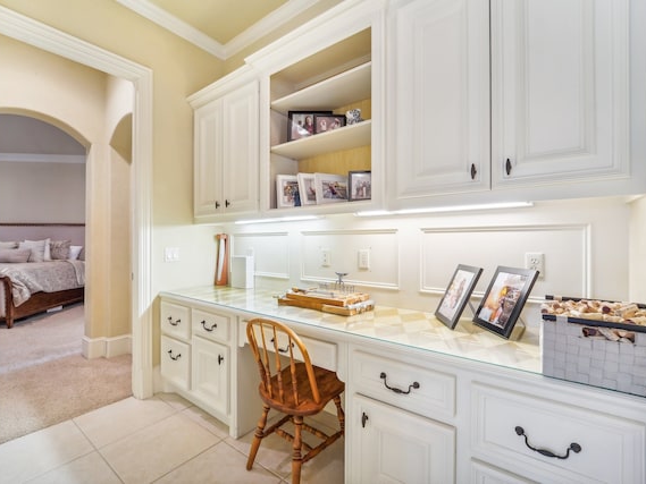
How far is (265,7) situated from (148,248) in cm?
202

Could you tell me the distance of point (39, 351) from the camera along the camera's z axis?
3288 millimetres

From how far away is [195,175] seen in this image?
2.55 metres

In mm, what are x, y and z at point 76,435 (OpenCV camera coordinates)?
(-1512, 1190, 1875)

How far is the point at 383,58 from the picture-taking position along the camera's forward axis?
1484 mm

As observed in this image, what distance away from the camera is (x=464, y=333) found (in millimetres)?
1308

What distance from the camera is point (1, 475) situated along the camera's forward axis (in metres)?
1.54

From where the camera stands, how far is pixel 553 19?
1109 mm

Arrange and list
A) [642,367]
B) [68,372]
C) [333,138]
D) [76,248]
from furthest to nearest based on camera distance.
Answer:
[76,248] > [68,372] > [333,138] > [642,367]

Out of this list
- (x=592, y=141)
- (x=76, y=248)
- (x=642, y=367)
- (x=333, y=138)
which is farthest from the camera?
(x=76, y=248)

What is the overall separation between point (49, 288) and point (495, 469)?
6.28 meters

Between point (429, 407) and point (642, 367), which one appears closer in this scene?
point (642, 367)

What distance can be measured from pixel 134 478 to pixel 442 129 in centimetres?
222

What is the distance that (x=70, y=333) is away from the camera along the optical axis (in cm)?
398

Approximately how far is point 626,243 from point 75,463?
281 centimetres

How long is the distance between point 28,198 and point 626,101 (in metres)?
9.29

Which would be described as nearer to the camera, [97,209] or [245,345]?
[245,345]

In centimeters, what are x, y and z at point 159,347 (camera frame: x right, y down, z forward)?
(-129, 83, 242)

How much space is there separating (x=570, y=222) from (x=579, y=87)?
549 millimetres

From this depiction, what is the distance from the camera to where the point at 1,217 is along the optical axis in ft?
21.1

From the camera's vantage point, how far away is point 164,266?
2417 mm

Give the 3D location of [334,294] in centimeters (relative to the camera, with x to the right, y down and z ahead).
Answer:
(6, 30, 177)

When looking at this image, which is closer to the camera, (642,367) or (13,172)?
(642,367)
